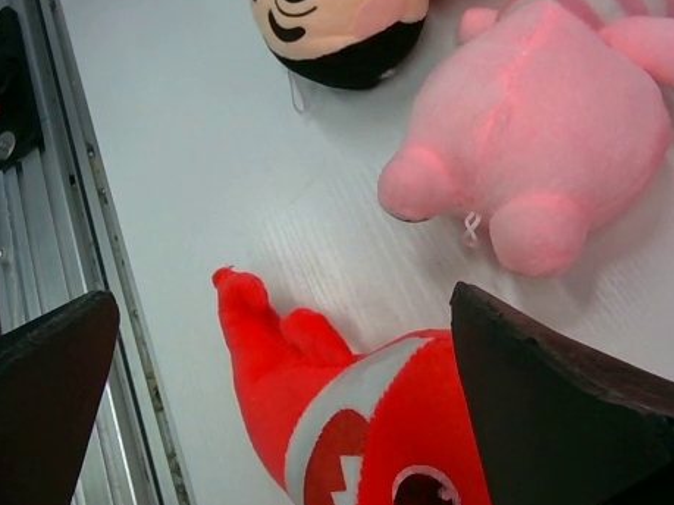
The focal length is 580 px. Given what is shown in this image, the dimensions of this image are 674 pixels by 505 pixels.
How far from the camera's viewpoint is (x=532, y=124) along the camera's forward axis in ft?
0.795

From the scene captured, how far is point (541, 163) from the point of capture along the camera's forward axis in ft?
0.789

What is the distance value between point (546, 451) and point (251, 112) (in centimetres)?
35.1

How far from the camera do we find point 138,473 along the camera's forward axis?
0.363m

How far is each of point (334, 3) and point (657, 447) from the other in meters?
0.280

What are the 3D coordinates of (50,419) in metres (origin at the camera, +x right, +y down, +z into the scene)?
(-0.055, 0.032, 0.108)

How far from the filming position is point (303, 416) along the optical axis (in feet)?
0.832

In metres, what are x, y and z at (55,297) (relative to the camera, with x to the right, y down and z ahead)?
(-0.216, 0.034, 0.433)

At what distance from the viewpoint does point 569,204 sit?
240 mm

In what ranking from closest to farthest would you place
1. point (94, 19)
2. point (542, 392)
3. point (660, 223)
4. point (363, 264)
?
point (542, 392), point (660, 223), point (363, 264), point (94, 19)

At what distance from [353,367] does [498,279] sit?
0.101 meters

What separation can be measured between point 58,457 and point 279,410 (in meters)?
0.164

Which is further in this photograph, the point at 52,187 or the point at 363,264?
the point at 52,187

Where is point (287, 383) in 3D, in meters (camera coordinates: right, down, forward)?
(-0.024, 0.062, 0.275)

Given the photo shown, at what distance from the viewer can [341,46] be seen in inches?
12.23

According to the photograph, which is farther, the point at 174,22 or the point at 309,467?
the point at 174,22

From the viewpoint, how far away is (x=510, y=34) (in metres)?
0.264

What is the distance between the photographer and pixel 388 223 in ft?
1.117

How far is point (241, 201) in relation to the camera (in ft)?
1.273

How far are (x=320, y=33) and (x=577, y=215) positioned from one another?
16.2 centimetres

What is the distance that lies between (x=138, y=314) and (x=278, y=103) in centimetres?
17.6

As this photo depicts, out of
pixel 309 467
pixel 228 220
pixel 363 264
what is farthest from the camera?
pixel 228 220

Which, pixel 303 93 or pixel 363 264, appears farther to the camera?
pixel 303 93
